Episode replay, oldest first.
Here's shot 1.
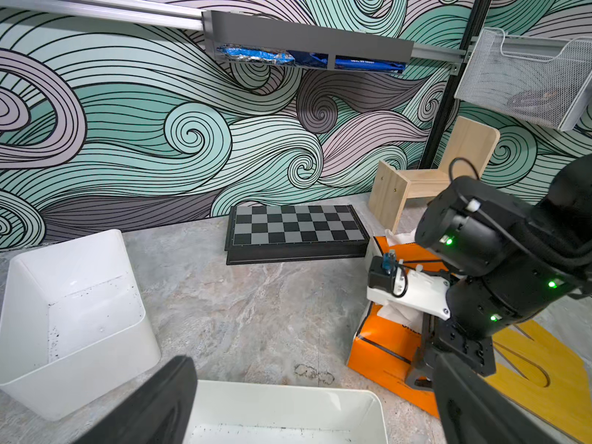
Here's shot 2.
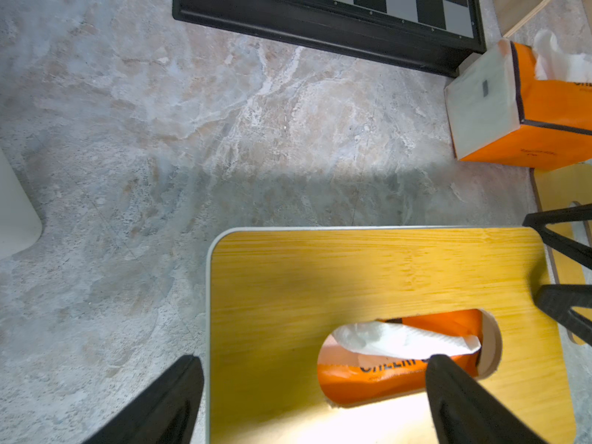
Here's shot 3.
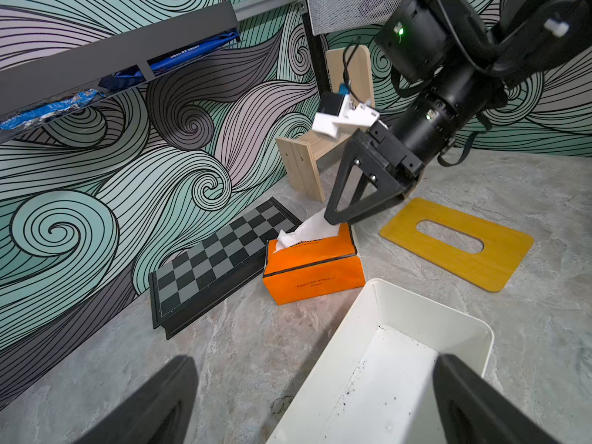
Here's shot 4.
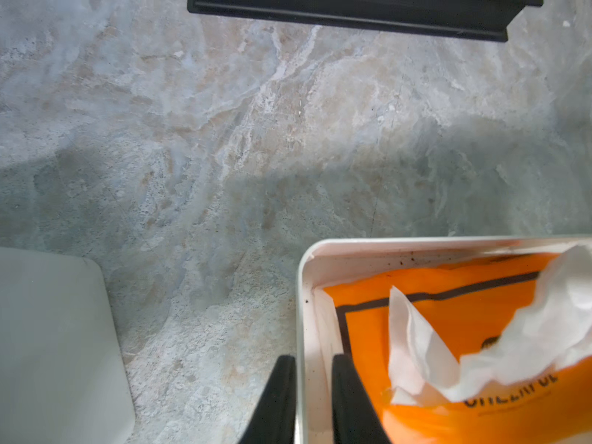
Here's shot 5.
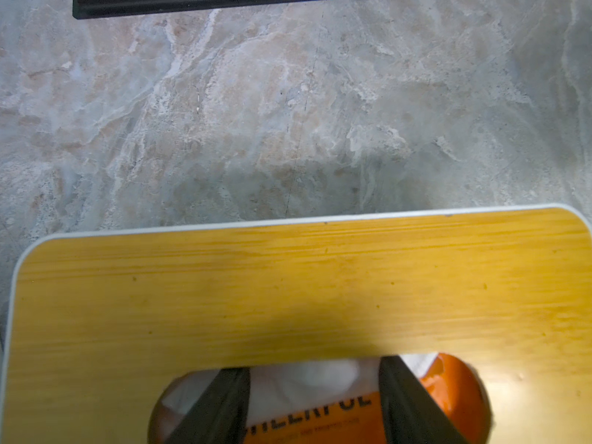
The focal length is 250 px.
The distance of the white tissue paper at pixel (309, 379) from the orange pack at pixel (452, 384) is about five centimetres.
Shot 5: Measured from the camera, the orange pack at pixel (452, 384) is nine centimetres away.
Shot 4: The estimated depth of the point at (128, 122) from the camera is twenty-one centimetres.
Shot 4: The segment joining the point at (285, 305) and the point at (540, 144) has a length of twenty-eight centimetres.
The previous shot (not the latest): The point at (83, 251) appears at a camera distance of nineteen centimetres.
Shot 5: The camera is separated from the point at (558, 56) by nineteen centimetres.
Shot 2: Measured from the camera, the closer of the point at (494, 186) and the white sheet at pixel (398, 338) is the white sheet at pixel (398, 338).
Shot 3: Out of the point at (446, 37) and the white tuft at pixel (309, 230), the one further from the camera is the white tuft at pixel (309, 230).
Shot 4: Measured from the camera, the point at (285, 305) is nineteen centimetres away.
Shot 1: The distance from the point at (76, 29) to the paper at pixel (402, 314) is sixty-four centimetres.
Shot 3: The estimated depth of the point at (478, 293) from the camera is thirty-three centimetres.
